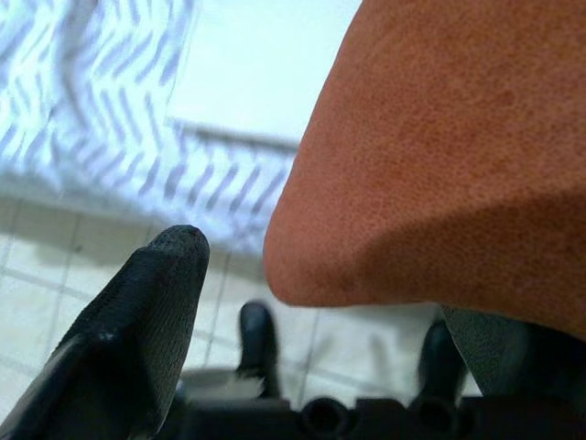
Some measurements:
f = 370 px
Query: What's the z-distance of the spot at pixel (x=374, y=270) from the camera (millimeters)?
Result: It's 71 mm away.
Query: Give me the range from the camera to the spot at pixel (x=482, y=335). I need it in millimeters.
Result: That's 78 mm.
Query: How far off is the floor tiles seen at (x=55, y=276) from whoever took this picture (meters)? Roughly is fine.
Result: It's about 0.83 m away.
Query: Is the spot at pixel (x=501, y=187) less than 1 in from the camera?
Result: no
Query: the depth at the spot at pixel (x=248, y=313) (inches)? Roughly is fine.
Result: I'd say 26 in.
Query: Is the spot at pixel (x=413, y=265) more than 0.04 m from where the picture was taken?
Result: yes
